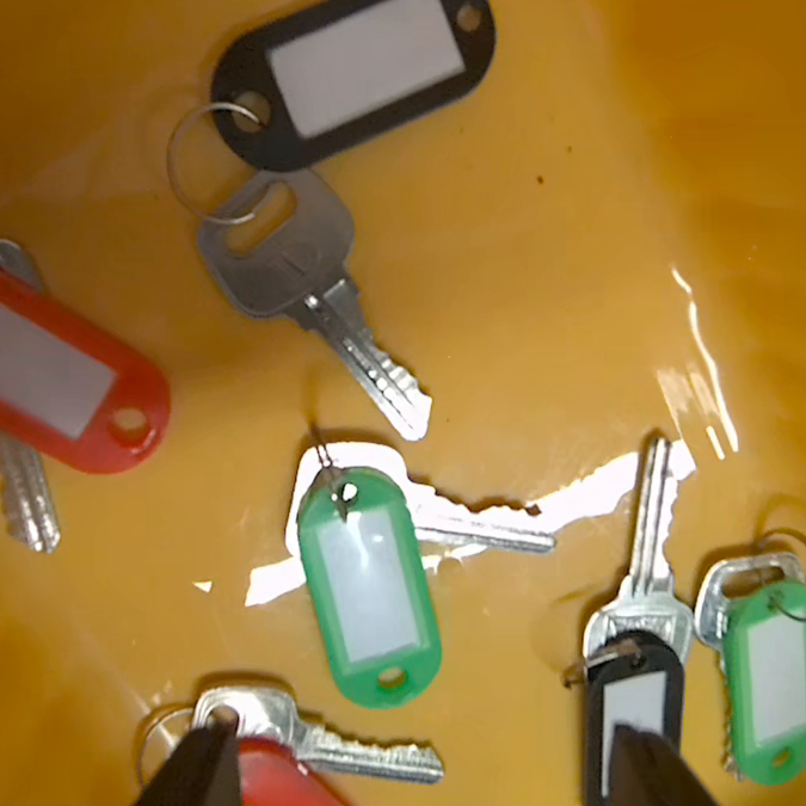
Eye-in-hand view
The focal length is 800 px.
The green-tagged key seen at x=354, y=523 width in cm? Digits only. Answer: 2.2
